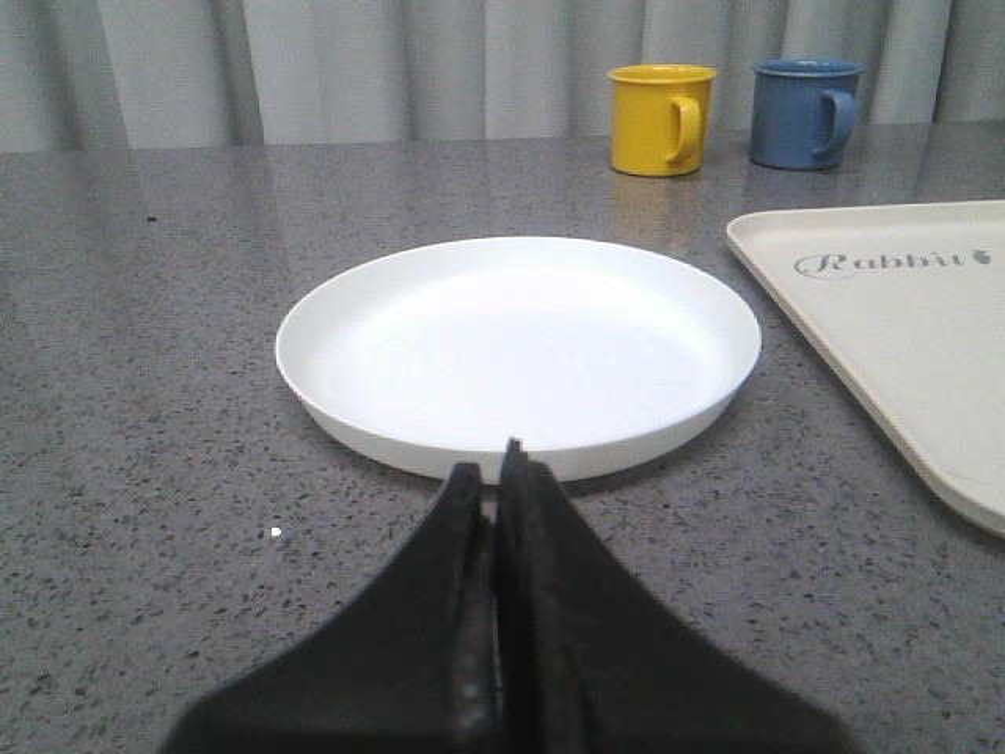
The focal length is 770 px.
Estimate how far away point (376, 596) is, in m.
0.080
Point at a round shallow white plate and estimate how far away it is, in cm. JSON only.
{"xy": [591, 352], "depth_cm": 31.5}
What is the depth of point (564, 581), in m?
0.081
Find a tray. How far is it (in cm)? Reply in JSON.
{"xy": [891, 289], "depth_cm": 35.4}
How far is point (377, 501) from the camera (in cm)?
23.4
